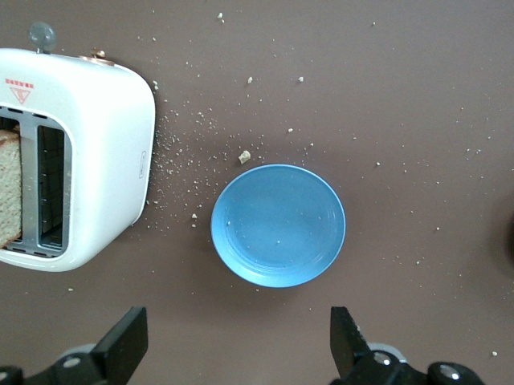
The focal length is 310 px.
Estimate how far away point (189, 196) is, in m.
0.469
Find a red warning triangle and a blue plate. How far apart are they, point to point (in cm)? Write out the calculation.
Red warning triangle: pixel (18, 93), depth ≈ 27.1 cm
Blue plate: pixel (278, 225), depth ≈ 47.4 cm
Difference in the image plane ≈ 27.6 cm
Depth difference = 47.4 - 27.1 = 20.3 cm
Distance = sqrt(difference in the image plane^2 + depth difference^2) = sqrt(27.6^2 + 20.3^2) = 34.3 cm
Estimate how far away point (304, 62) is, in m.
0.407
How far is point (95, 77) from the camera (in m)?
0.300
